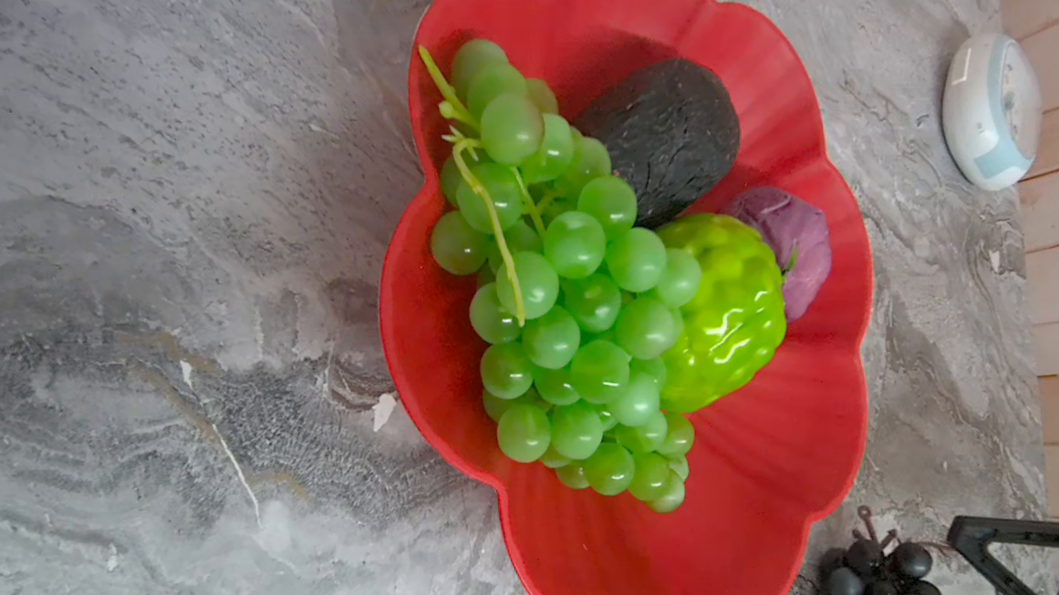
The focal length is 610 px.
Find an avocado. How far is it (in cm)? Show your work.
Pixel: (661, 119)
Opposite edges: (630, 76), (705, 193)
Span in pixels = √((705 - 630)² + (193 - 76)²) = 139 px
Actual span ≈ 4.9 cm
Distance from the camera = focal length · actual span / span in pixels = 610 · 4.9 / 139 = 21.5 cm
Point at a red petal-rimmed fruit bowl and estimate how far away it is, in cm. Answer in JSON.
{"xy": [613, 564], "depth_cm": 23.0}
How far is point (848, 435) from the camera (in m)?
0.293
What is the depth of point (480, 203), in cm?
17.3
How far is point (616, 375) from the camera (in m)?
0.188
